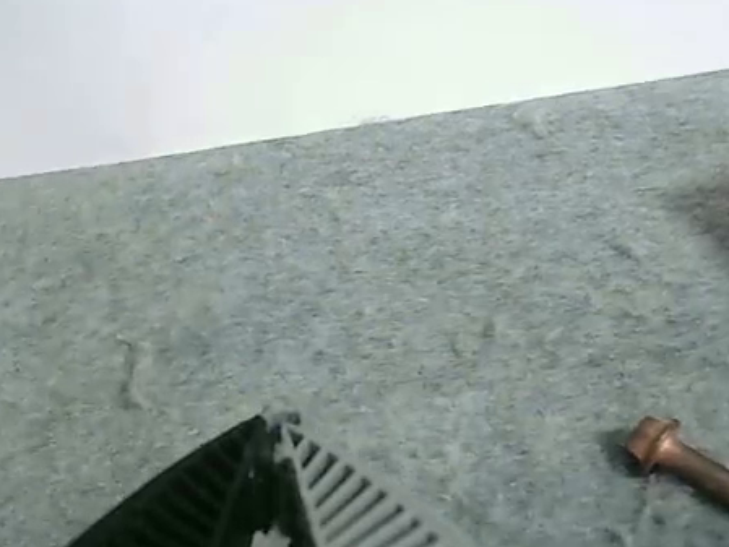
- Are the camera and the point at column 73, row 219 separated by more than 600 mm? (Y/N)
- N
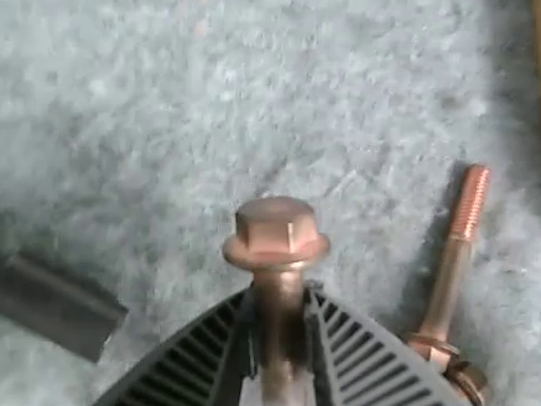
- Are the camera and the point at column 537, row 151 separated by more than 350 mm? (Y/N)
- N
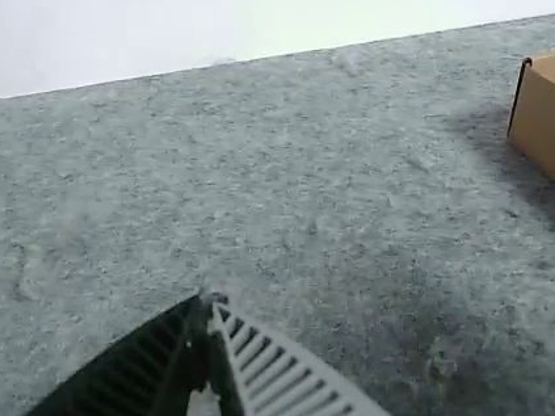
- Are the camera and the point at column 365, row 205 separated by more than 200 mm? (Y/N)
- Y
